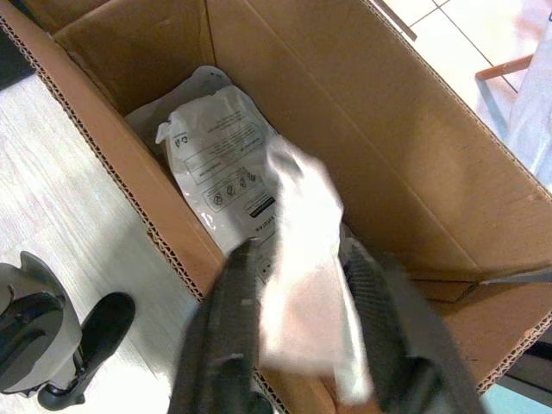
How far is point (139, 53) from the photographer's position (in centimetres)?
40.1

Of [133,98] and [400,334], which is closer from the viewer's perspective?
[400,334]

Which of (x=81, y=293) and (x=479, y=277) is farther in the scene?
(x=81, y=293)

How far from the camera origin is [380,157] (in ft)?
1.016

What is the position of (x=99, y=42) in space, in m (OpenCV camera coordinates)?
(-0.177, -0.161, 0.349)

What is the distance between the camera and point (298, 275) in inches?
3.80

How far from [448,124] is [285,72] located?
0.579ft

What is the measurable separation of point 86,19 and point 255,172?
0.791ft

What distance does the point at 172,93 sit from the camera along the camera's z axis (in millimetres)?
501

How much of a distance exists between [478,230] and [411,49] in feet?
0.470

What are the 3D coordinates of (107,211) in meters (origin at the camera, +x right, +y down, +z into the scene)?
(-0.285, 0.014, 0.589)

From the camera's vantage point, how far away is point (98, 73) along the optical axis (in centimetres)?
38.4

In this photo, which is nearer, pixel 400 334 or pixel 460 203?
pixel 400 334

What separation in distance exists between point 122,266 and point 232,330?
22.20 inches

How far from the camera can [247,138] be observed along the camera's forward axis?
475 mm

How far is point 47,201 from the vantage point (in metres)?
0.585

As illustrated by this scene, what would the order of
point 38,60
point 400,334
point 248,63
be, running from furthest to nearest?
point 248,63 → point 38,60 → point 400,334

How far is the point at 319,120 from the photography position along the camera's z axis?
0.359 meters

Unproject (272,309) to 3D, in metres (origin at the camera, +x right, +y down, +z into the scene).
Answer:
(-0.001, 0.029, 0.095)

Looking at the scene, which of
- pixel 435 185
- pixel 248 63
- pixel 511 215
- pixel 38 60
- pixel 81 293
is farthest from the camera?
pixel 81 293

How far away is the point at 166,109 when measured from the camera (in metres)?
0.498

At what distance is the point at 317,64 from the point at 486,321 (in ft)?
0.775

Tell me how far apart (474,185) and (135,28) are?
0.355 m
